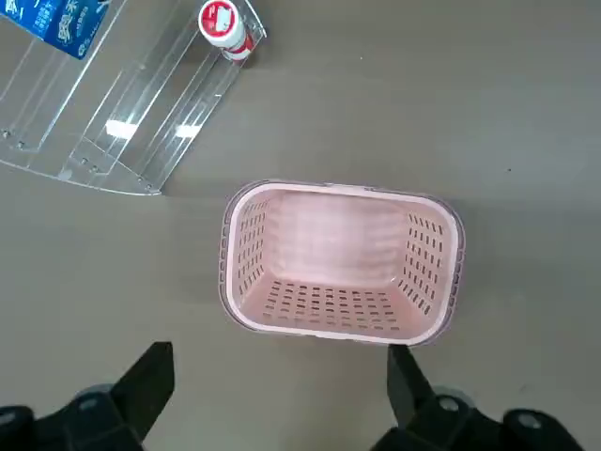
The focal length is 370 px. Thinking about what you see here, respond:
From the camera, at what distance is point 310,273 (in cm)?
63.5

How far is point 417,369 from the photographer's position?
115mm

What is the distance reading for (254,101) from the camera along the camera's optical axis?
23.47 inches

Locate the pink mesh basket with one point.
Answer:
(344,259)

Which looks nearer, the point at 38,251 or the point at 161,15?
the point at 161,15

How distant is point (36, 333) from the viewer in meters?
0.680

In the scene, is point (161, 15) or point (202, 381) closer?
point (161, 15)

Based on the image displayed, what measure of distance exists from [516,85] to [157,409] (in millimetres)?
663

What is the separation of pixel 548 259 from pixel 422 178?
0.261m

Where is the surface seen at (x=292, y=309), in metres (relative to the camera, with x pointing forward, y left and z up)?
(0.535, 0.014, -0.116)

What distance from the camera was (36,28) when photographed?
13.58 inches

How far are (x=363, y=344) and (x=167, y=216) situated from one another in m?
0.415

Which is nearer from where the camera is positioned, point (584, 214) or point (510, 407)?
point (584, 214)

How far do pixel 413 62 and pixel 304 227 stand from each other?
12.50 inches

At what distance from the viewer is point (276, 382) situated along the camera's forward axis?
0.675 meters

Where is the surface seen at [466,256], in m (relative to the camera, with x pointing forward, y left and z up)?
(0.622, -0.281, -0.045)

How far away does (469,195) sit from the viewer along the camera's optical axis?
1.985 ft

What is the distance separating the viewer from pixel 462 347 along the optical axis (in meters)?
0.648
